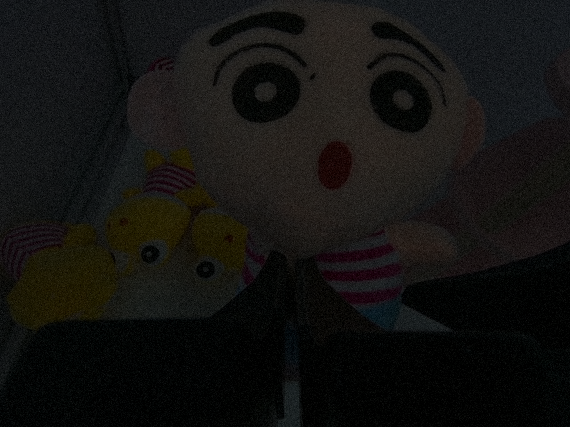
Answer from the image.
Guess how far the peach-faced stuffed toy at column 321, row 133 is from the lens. 10.6 cm
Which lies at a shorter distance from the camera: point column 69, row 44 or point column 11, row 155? Point column 11, row 155
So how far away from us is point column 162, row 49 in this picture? 69.6 cm
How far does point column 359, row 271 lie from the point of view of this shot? 14.7 cm
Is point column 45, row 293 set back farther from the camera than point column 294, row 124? Yes
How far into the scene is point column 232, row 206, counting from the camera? 11.4 cm
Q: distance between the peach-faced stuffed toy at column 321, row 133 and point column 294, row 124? 0.9 cm
